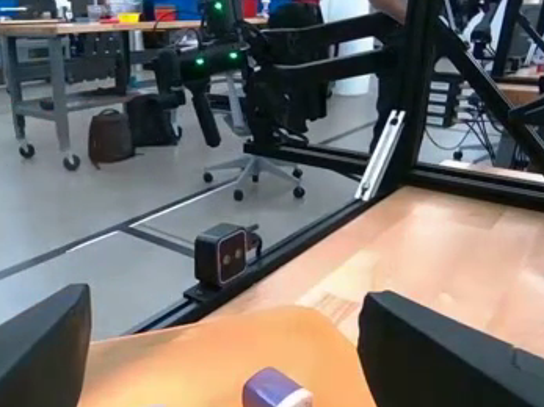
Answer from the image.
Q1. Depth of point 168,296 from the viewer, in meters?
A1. 1.985 m

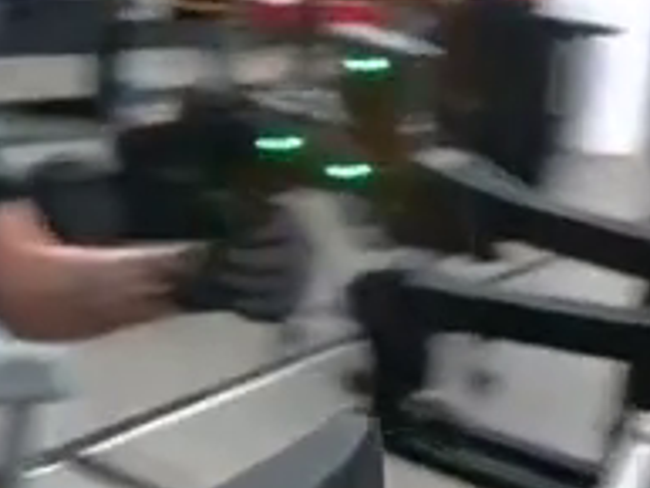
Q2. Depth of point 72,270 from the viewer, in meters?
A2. 1.059 m

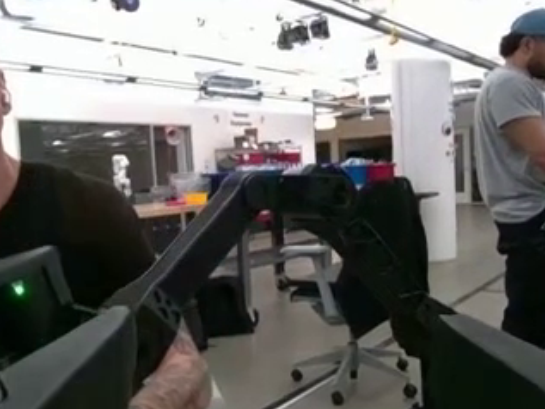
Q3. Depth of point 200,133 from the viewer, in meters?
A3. 5.475 m

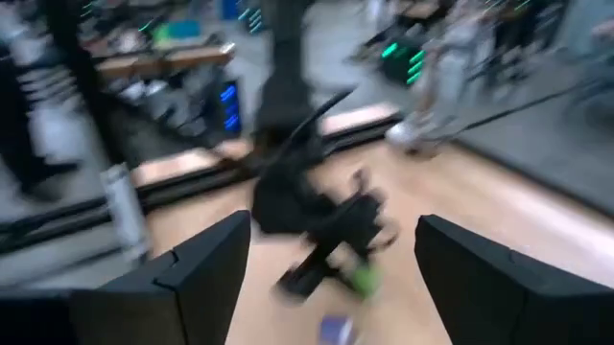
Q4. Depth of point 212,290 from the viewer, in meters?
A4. 0.074 m

